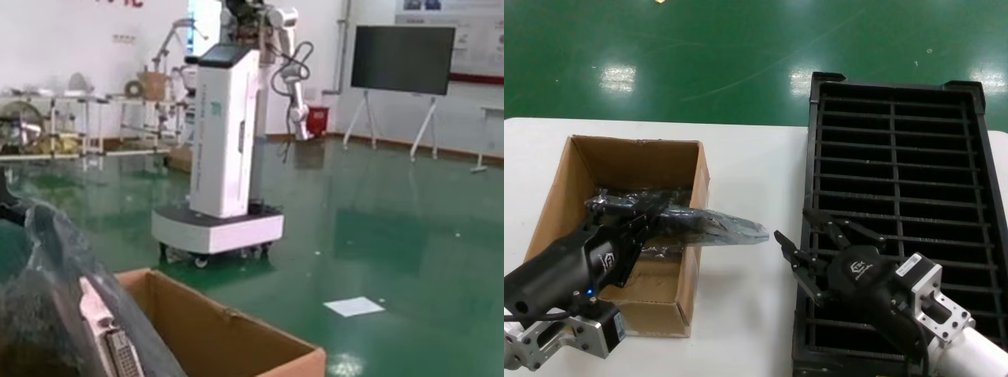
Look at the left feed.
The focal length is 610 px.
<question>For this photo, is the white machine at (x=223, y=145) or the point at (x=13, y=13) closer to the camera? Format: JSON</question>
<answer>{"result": "white machine at (x=223, y=145)"}</answer>
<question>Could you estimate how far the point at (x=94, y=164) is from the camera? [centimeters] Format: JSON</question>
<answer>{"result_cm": 626.6}</answer>
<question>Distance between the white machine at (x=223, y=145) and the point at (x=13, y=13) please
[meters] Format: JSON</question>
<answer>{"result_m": 3.838}</answer>
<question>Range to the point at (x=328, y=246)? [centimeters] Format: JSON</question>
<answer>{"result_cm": 396.3}</answer>
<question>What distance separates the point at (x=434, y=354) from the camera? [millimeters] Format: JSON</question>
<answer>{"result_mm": 2466}</answer>
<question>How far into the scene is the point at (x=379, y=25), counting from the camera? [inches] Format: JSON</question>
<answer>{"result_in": 319.6}</answer>
